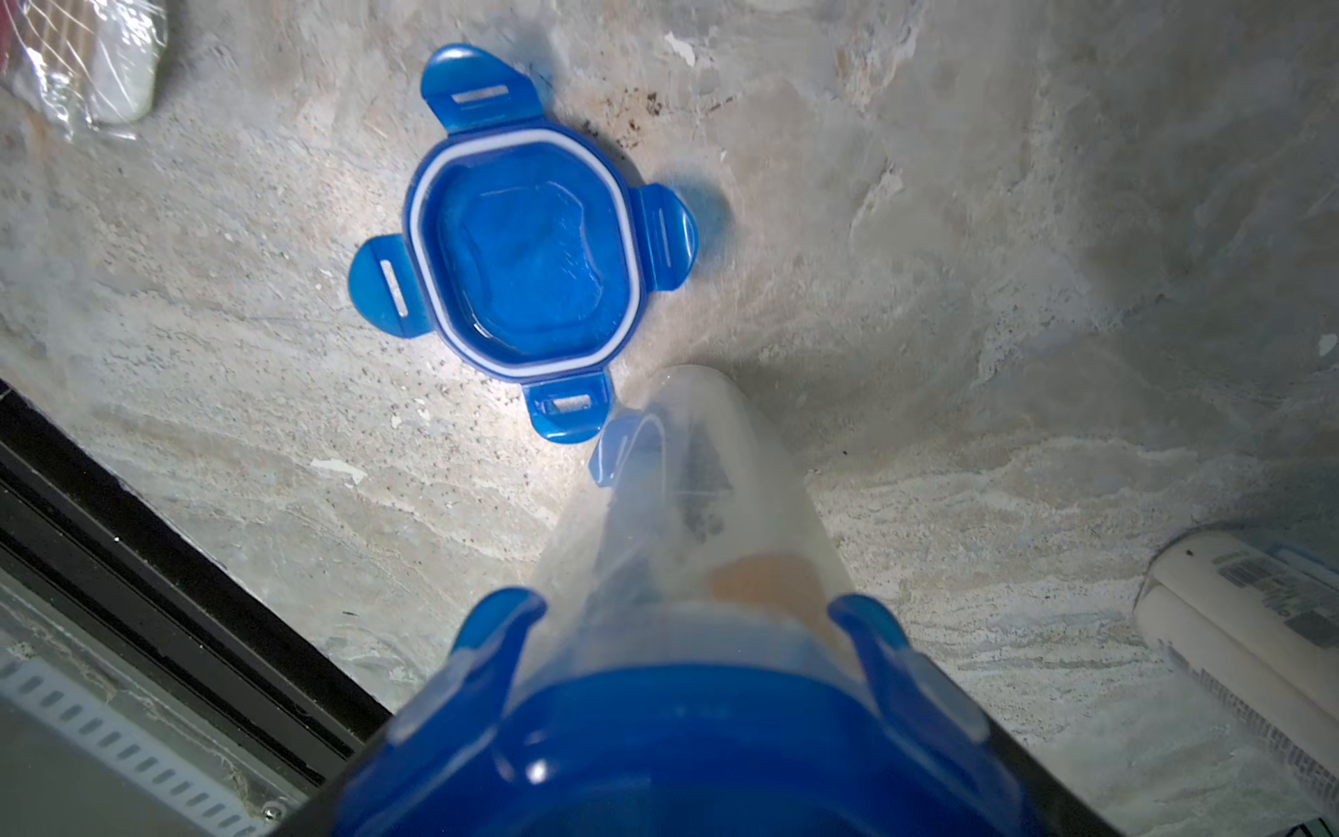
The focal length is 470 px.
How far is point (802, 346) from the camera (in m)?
0.191
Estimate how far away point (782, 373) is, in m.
0.195
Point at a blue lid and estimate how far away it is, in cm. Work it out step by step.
Position in the image: (527, 263)
Endpoints: (449, 344), (584, 138)
Size in pixels = √((584 − 449)² + (344 − 138)²) = 246 px
True size ≈ 8.4 cm
Distance = focal length × true size / size in pixels = 470 × 8.4 / 246 = 16.0 cm
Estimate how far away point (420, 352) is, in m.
0.191
